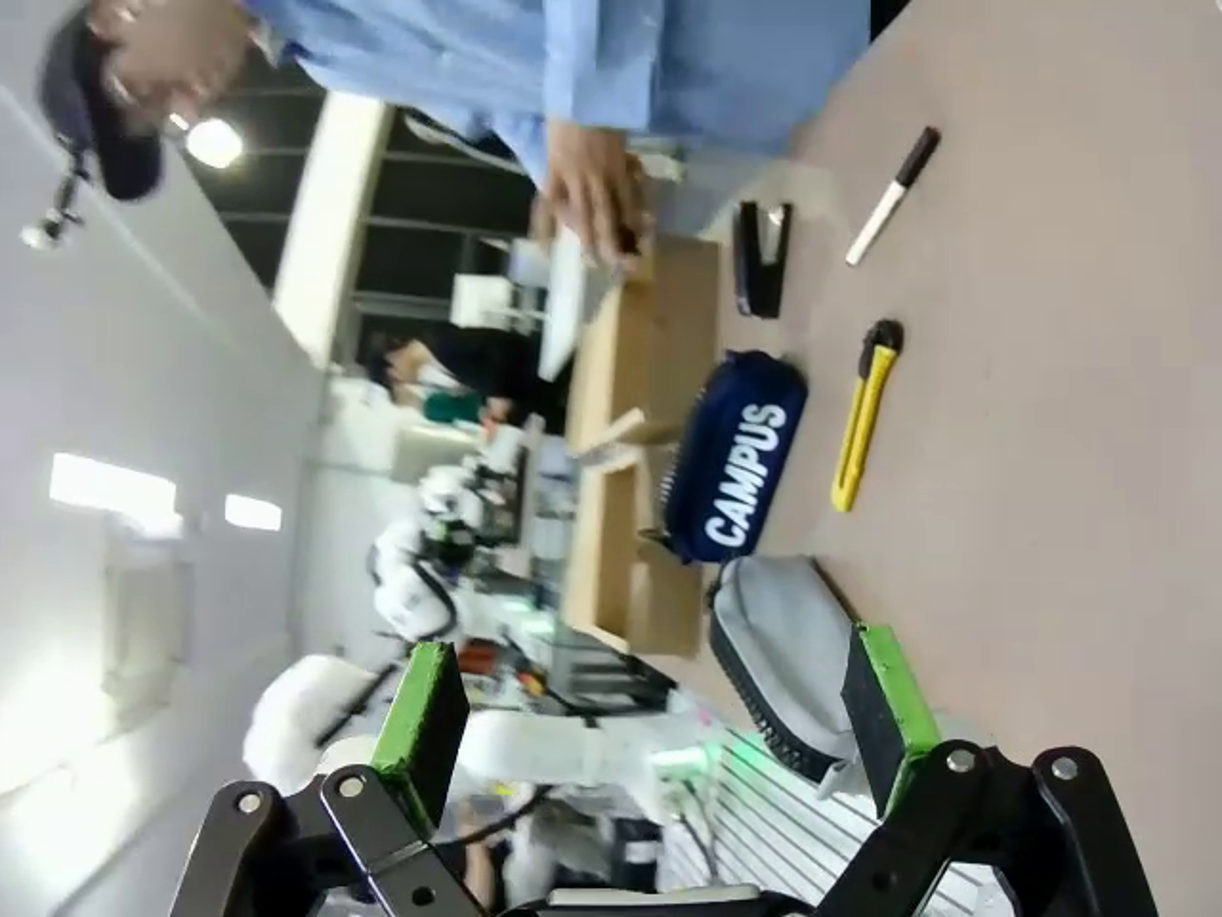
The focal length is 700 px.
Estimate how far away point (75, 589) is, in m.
2.079
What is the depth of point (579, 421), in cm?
115.8
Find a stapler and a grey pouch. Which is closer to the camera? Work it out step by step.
Stapler: pixel (757, 266), depth ≈ 64.8 cm
Grey pouch: pixel (778, 629), depth ≈ 48.6 cm
Compare the depths: 48.6 < 64.8
Closer: grey pouch
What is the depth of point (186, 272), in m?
2.851
